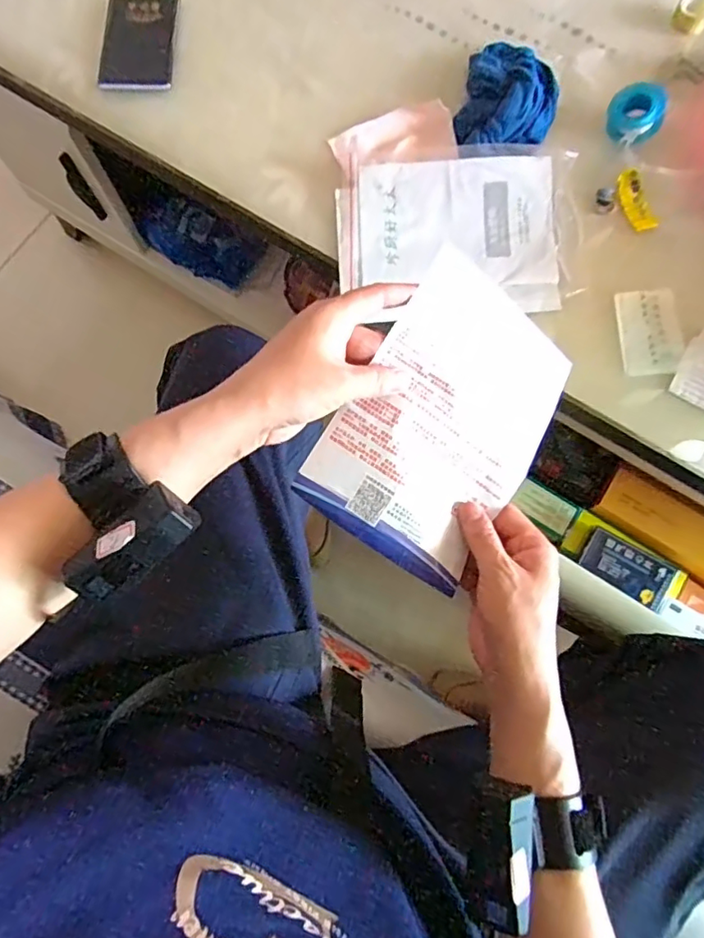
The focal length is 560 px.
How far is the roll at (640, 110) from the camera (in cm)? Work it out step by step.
Edges: (636, 83), (636, 145)
Actual size ≈ 6.3 cm
Size in pixels = 145 - 83 = 62 px
Depth = focal length × actual size / size in pixels = 560 × 6.3 / 62 = 56.9 cm
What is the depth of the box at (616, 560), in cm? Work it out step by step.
Edges: (567, 528), (678, 598)
Actual size ≈ 14.7 cm
Size in pixels = √((678 - 567)² + (598 - 528)²) = 131 px
Depth = focal length × actual size / size in pixels = 560 × 14.7 / 131 = 62.8 cm
